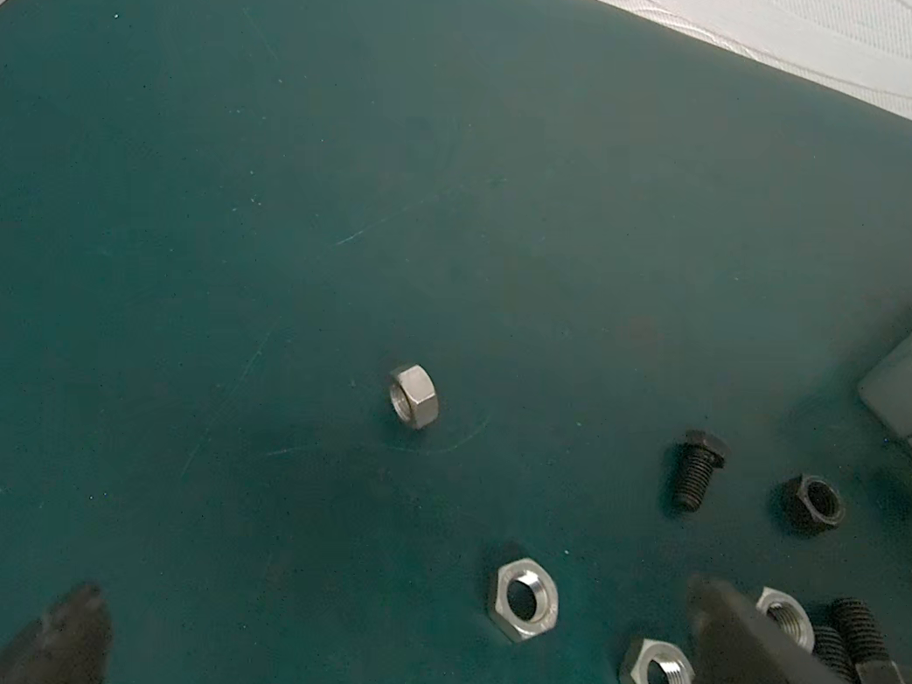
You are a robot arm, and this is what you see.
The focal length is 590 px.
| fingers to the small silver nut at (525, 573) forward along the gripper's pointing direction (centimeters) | 9.4 |
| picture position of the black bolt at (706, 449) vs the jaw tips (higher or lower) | higher |
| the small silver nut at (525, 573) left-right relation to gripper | right |
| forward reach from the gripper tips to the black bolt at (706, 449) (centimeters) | 14.2 |
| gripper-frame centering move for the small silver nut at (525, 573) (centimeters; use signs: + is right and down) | [5.1, 10.4] |
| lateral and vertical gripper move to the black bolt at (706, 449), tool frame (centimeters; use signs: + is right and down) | [14.0, 8.9] |
